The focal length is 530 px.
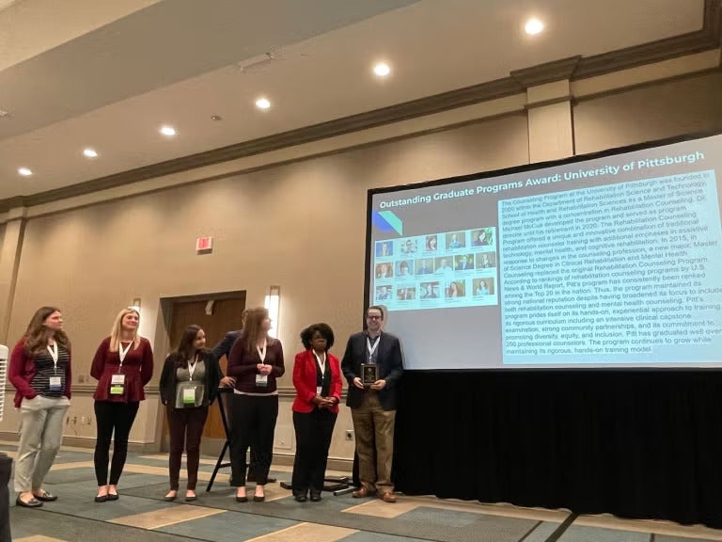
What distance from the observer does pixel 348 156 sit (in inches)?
238

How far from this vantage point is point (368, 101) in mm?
5691

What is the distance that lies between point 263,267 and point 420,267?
9.00 ft

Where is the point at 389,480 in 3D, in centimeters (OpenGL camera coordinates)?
(20, -147, -375)

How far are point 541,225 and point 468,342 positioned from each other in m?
0.95

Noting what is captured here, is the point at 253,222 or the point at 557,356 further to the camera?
the point at 253,222

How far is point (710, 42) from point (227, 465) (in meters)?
5.17

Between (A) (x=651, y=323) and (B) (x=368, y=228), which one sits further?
(B) (x=368, y=228)

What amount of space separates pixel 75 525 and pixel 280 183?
4.35 meters

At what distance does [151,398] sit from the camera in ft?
22.1

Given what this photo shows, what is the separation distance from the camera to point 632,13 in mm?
4258

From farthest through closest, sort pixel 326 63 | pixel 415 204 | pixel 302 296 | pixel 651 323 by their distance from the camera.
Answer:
pixel 302 296 → pixel 326 63 → pixel 415 204 → pixel 651 323

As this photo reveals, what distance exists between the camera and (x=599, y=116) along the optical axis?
4.85 meters

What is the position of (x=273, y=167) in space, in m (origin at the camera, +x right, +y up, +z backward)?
(-1.07, 1.27, -6.53)

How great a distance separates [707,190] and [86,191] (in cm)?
802

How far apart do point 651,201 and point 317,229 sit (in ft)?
11.6

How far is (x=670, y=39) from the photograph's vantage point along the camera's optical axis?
4551mm

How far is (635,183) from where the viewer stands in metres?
3.45

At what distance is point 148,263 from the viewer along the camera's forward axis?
725 centimetres

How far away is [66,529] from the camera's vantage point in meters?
2.74

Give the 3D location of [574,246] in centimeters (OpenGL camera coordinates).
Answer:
(142, 16, -354)

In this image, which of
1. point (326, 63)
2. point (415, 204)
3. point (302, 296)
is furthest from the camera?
point (302, 296)

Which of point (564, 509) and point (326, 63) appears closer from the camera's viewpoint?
point (564, 509)
